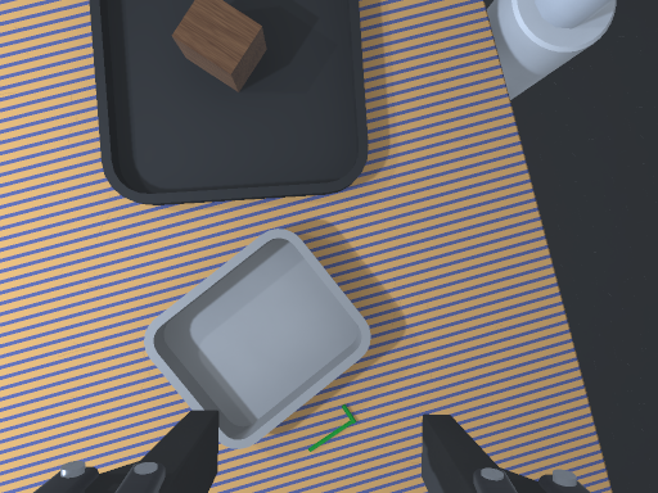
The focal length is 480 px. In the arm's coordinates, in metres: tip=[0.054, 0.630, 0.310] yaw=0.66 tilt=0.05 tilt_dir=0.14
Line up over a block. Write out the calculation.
Block: at (221, 41)
Spot straight below the gripper: (310, 313)
Gap right in the image ≈ -0.071 m
Gap up in the image ≈ 0.208 m
Image right, in the arm's axes = (cos(yaw), sin(yaw)) = (cos(0.66), sin(0.66)) = (0.790, 0.613)
Image up, in the arm's axes = (-sin(yaw), cos(yaw)) = (-0.613, 0.790)
Move = gap right × image right + gap up × image up = -0.071 × (0.790, 0.613) + 0.208 × (-0.613, 0.790) = (-0.184, 0.121) m
Target = tip + move = (0.054, 0.630) + (-0.184, 0.121) = (-0.130, 0.751) m
Length of the move = √((-0.184)² + 0.121²) = 0.220 m
Lined up already (within 0.02 m)? 0.220 ≥ 0.02, so no
